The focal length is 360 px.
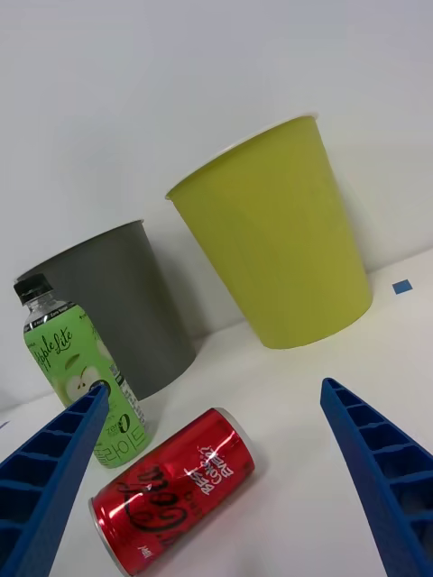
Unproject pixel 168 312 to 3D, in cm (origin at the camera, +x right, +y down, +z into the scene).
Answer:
(-7.0, 3.4, 52.5)

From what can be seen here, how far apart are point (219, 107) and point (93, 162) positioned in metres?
0.238

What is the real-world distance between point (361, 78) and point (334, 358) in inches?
14.39

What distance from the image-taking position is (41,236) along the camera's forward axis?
681 millimetres

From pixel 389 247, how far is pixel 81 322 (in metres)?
0.435

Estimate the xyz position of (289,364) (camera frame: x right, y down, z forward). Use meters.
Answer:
(0.080, 0.082, 0.383)

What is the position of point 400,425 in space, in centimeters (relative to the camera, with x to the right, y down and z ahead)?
(12.0, 8.9, 22.8)

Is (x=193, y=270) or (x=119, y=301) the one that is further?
(x=193, y=270)

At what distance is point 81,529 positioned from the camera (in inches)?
11.23

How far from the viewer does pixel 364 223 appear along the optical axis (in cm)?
51.7

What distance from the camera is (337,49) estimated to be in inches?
17.74

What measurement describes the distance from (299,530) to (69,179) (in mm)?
623

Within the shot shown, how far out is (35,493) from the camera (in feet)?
0.308

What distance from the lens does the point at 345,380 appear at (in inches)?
11.95

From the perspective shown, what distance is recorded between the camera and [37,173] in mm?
641

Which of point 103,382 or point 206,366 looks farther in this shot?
point 206,366

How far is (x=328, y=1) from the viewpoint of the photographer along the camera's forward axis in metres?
0.435

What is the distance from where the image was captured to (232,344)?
0.530 metres

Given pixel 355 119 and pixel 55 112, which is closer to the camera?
pixel 355 119

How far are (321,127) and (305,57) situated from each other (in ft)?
0.298

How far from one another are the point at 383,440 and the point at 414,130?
478 mm

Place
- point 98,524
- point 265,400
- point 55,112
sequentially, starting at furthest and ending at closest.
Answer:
point 55,112 > point 265,400 > point 98,524

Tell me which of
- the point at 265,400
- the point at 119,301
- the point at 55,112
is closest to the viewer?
the point at 265,400
